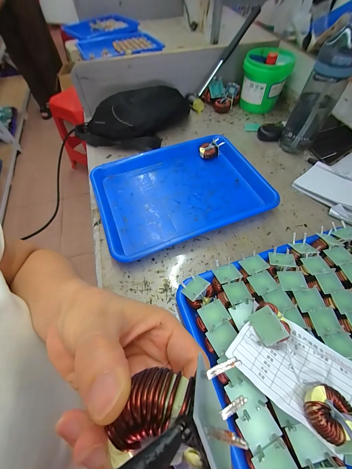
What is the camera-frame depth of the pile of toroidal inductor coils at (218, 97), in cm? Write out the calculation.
Edge pixels: (236, 82), (216, 112)
Actual size across the view ≈ 10.5 cm
Size in the image = √((236 - 216)² + (112 - 82)²) = 36 px
Focal length ≈ 200 px
Depth = focal length · actual size / size in the image = 200 · 10.5 / 36 = 58.3 cm
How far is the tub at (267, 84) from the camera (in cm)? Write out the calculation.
Edge pixels: (264, 46), (264, 114)
Actual size across the view ≈ 19.1 cm
Size in the image = 114 - 46 = 68 px
Depth = focal length · actual size / size in the image = 200 · 19.1 / 68 = 56.2 cm
